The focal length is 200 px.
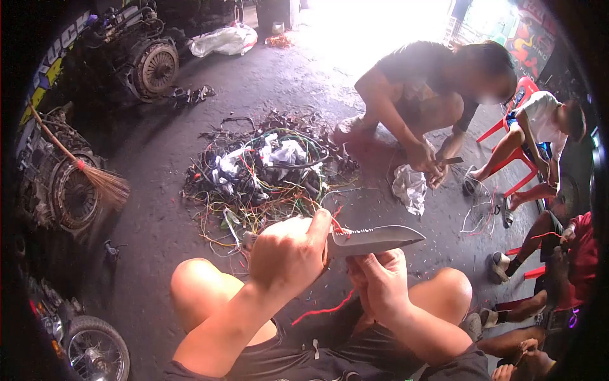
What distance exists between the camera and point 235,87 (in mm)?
1171

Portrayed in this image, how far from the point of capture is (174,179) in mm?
866

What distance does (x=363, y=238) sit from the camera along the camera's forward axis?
220 mm

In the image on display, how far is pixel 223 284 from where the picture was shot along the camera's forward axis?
0.295 metres

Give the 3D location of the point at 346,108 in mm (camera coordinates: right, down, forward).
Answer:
(238, -536, 1101)

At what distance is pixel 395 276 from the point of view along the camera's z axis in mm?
204

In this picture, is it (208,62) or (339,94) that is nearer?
(339,94)

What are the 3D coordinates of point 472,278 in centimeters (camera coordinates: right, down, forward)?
(92.4, 46.8, 71.9)

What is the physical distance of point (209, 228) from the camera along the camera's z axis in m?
0.783

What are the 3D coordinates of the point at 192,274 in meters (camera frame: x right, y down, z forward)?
(-0.194, 0.133, 0.265)

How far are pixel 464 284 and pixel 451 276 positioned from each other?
38mm

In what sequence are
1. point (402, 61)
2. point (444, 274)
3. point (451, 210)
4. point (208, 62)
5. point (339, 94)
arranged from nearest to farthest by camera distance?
1. point (444, 274)
2. point (402, 61)
3. point (451, 210)
4. point (339, 94)
5. point (208, 62)

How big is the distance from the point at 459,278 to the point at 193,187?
1066 millimetres

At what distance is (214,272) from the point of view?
0.306 m

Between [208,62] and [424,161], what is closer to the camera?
[424,161]

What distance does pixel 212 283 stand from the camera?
27.7cm

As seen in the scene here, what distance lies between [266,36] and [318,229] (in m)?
2.189

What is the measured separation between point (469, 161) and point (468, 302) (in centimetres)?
116.3

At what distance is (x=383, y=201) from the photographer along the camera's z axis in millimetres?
860

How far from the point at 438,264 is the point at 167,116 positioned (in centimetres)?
187.6

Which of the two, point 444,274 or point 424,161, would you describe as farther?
point 424,161

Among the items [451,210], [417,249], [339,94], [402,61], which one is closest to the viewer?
[402,61]

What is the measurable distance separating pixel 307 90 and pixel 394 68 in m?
0.733
